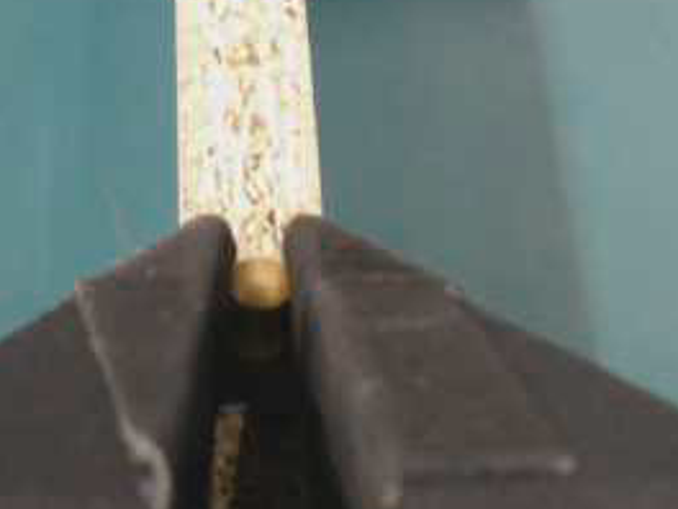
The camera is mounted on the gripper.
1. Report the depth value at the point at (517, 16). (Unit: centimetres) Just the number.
20.6
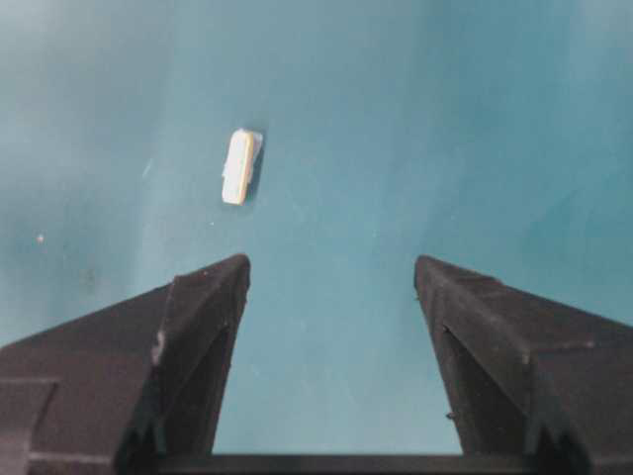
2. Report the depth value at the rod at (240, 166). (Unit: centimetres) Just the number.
20.9
